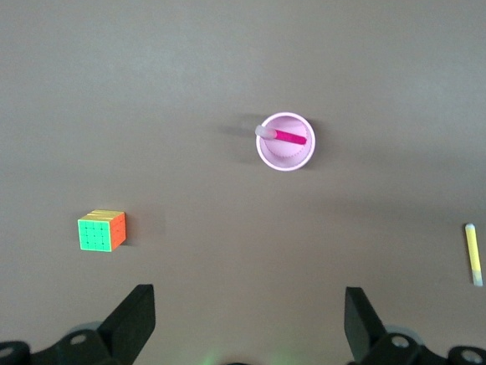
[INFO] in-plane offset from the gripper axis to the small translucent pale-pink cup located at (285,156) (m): 0.038 right, then 0.073 up
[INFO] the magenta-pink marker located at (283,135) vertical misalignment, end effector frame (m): 0.109 up
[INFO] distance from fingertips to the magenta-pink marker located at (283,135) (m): 0.394
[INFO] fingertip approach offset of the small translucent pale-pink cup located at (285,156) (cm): 43.9
